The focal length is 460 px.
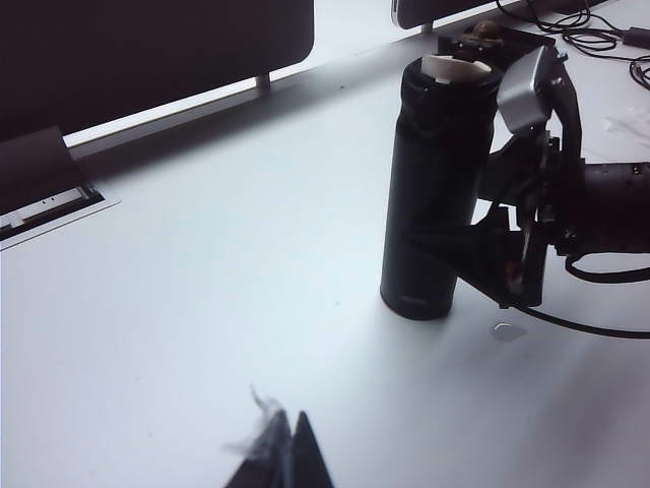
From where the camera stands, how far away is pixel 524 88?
9.93 inches

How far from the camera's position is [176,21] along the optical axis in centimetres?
59.4

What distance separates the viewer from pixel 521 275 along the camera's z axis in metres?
0.285

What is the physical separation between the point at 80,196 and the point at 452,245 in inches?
16.94

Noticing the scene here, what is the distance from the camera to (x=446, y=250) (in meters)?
0.317

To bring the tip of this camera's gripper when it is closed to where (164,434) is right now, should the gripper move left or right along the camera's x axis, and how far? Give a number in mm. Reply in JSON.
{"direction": "left", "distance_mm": 108}

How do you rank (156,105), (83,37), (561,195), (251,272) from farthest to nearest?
(156,105) > (83,37) > (251,272) > (561,195)

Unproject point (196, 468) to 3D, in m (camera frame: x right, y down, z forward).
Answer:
(-0.090, 0.146, 0.304)

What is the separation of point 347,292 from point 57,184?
0.377m

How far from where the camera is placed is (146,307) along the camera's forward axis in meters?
0.406

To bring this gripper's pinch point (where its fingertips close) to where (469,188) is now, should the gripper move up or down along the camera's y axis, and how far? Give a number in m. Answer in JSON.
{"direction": "up", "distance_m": 0.076}

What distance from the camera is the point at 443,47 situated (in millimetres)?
309

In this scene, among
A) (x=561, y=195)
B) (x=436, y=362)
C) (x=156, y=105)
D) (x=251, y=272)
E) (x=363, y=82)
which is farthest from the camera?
(x=363, y=82)

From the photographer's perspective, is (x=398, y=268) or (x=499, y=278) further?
(x=398, y=268)

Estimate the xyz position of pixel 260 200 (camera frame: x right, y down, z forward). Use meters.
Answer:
(-0.083, -0.050, 0.524)

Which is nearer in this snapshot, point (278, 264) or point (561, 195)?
point (561, 195)

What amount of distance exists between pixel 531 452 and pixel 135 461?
26.4cm

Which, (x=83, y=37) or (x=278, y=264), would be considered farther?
(x=83, y=37)

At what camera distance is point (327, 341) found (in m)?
0.379

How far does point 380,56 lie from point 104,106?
49.4cm

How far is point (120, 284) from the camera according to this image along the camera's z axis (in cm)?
42.7

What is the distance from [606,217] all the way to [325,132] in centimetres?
42.4

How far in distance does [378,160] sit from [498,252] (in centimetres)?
31.9

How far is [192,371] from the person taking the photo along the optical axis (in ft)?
1.173

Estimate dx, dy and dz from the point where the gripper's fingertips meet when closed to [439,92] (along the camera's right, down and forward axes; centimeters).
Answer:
(7.1, -12.7, 17.4)

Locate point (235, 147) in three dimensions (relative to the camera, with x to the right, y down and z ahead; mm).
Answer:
(-130, -129, 610)

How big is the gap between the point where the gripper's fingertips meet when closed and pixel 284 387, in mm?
263
